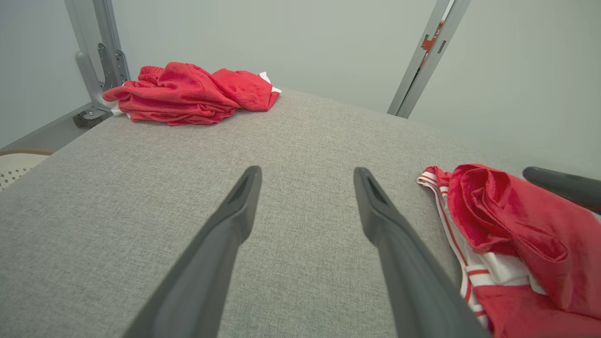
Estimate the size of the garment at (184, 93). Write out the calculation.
Actual span ≈ 25.1 cm
Endpoints: (104, 93), (279, 93)
Span in the image = 279 - 104 = 175 px
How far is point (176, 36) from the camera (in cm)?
72.8
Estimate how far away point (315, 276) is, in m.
0.185
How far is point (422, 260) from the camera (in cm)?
6.2
